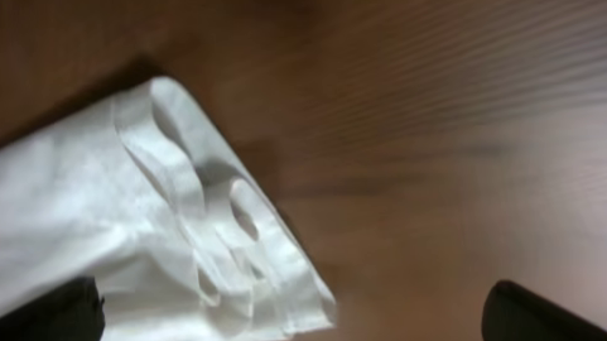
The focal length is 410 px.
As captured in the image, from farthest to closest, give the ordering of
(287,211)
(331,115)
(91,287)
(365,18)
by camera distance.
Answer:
(287,211) > (331,115) > (365,18) > (91,287)

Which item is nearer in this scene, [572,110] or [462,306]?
[572,110]

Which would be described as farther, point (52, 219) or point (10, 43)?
point (52, 219)

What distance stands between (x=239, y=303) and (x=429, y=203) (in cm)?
12.6

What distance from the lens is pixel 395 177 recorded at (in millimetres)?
178

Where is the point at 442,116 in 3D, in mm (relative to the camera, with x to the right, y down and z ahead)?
(54, -21, 160)

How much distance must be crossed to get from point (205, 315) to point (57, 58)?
0.540 ft

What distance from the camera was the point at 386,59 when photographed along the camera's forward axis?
151mm

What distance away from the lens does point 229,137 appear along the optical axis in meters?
0.180

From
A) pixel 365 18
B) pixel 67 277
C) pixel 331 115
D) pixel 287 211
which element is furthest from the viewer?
pixel 67 277

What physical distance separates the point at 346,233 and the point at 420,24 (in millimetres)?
101

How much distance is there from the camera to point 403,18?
0.142 metres

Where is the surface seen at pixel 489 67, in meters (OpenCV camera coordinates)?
(0.067, -0.037, 0.148)

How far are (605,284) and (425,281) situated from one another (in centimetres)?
7.9

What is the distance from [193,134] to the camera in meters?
0.181

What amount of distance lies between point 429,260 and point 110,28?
0.578 feet

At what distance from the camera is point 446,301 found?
0.703 ft

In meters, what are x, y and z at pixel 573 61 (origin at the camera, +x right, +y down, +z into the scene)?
(0.094, -0.038, 0.142)

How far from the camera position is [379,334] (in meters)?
0.236

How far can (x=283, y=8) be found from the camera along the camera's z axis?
0.146 meters

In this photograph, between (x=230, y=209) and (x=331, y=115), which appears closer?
(x=331, y=115)

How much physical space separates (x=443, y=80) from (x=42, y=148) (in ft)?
0.623

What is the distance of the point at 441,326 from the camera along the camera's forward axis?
0.738ft
